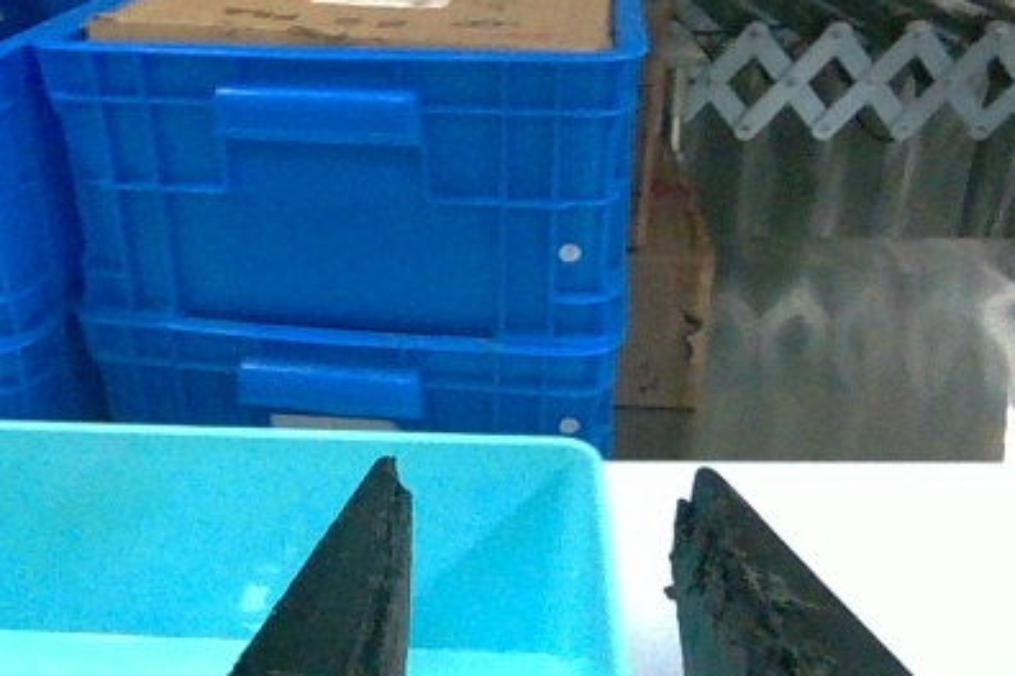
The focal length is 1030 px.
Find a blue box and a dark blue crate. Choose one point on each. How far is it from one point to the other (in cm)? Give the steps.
Blue box: pixel (262, 185), depth ≈ 54.8 cm
Dark blue crate: pixel (206, 372), depth ≈ 59.6 cm
Gap across the image ≈ 11.3 cm
Depth gap = 59.6 - 54.8 = 4.8 cm
Distance = √(gap across the image² + depth gap²) = √(11.3² + 4.8²) = 12.3 cm
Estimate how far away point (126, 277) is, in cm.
58.0
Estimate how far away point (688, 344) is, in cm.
95.4
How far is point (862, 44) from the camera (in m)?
1.279
